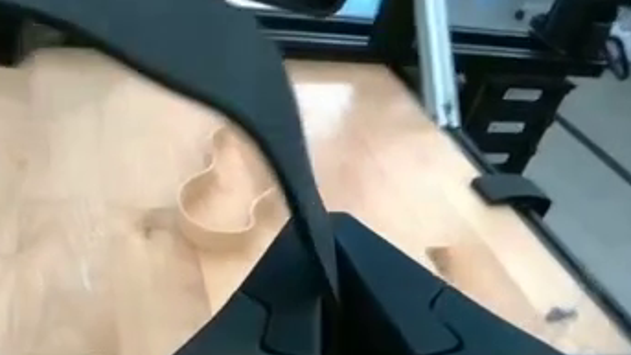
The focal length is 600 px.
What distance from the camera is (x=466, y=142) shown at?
49.8 cm

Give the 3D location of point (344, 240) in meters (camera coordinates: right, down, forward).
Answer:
(0.004, 0.010, 0.094)

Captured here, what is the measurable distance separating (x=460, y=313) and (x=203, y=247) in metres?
0.27

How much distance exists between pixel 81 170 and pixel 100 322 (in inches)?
4.53

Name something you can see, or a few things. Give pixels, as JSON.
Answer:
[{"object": "black band", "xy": [252, 76]}]

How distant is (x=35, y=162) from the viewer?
1.133 ft

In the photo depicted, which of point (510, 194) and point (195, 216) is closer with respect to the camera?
point (195, 216)

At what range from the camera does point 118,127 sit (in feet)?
1.29

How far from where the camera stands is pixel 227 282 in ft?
1.02

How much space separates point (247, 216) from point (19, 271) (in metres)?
0.13

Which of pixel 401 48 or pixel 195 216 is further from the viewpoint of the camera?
pixel 401 48

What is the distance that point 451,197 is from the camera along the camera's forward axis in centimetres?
42.8

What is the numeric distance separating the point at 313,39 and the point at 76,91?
0.23 m

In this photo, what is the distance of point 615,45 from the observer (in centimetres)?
68.4

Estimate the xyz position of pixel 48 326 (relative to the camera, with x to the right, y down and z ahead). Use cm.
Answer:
(-12.0, 6.7, 26.3)

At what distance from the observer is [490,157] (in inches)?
27.30

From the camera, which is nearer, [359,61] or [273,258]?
[273,258]

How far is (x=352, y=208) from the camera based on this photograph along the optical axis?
39.0cm
